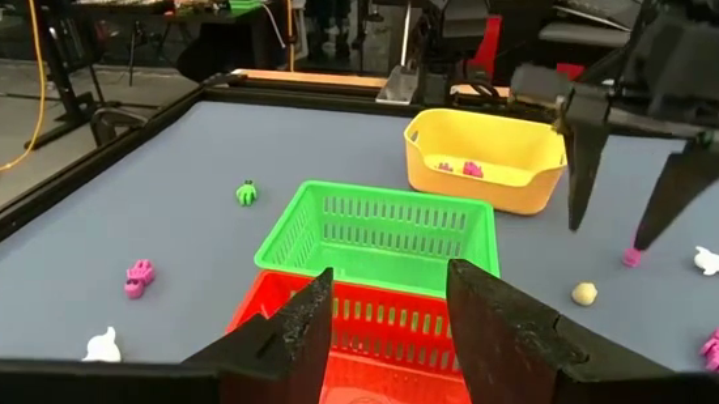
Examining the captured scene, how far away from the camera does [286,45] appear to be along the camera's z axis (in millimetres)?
2234

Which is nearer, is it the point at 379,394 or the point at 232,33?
the point at 379,394

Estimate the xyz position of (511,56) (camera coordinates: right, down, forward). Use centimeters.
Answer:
(32.5, -31.0, 91.9)

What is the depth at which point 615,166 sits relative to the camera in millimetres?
498

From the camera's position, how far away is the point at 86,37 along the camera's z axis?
314.6 cm

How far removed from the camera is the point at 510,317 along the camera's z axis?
73mm

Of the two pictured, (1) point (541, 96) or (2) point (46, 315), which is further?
(2) point (46, 315)

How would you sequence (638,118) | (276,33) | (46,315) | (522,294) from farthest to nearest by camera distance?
(276,33) → (46,315) → (638,118) → (522,294)

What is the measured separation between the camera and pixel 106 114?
21.24 inches

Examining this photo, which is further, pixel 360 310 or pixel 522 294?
pixel 360 310

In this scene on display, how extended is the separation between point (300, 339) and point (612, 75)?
1.989 ft

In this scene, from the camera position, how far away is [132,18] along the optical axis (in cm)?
192.5

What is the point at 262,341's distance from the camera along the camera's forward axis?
2.48 inches

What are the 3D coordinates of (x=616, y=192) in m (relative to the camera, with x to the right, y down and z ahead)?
(0.269, -0.009, 0.453)

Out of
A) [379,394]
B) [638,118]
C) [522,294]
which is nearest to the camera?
[522,294]

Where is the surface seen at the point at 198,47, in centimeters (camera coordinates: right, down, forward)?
(-90.6, -86.4, 233.4)

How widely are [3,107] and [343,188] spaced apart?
12.417 feet

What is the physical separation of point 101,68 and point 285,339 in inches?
169.50

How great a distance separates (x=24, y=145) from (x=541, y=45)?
9.447 ft

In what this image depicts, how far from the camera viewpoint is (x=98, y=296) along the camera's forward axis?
0.318m

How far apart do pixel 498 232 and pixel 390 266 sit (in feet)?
0.375

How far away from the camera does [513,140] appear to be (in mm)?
471

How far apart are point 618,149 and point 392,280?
379mm
